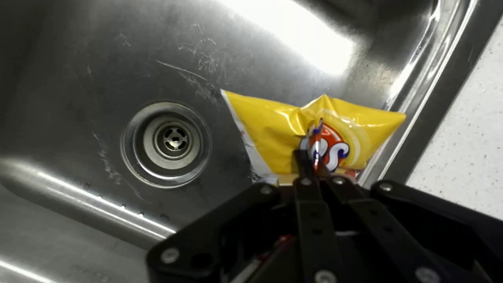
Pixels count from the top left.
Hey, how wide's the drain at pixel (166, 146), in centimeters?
11.1 centimeters
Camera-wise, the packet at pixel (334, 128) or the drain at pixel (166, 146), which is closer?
the packet
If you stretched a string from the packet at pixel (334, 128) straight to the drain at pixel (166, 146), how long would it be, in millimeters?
280 millimeters
